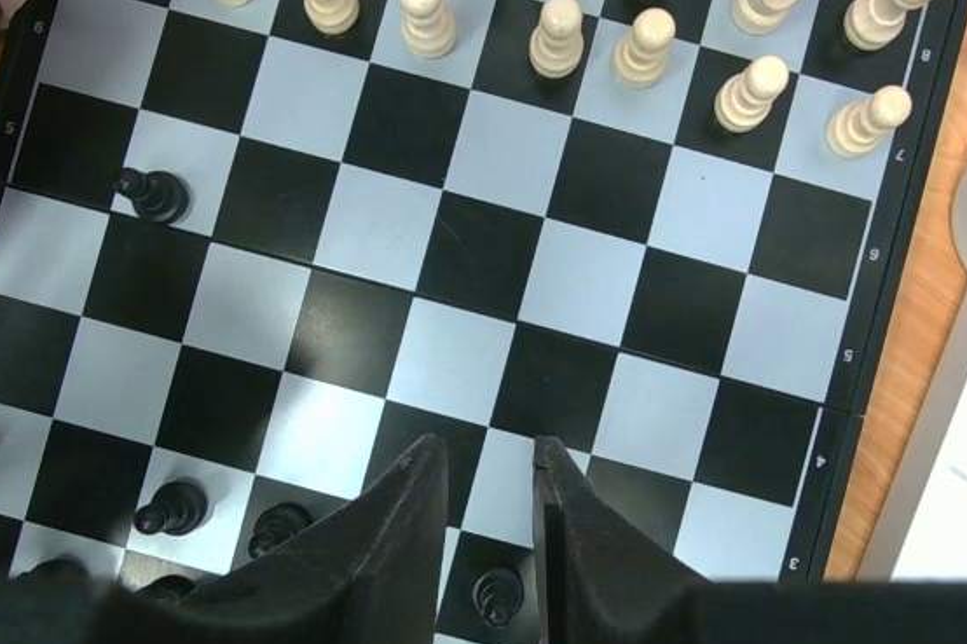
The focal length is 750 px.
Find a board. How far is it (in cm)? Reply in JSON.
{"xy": [486, 257], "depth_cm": 22.5}
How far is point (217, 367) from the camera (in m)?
0.223
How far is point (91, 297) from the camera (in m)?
0.224
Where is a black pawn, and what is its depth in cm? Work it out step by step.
Position in the image: (157, 194)
Endpoints: (120, 193), (189, 200)
Size in the image = √((189 - 120)² + (200 - 193)²) = 69 px
True size ≈ 1.8 cm
Depth = focal length × true size / size in the image = 750 × 1.8 / 69 = 19.6 cm
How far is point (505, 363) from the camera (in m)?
0.225
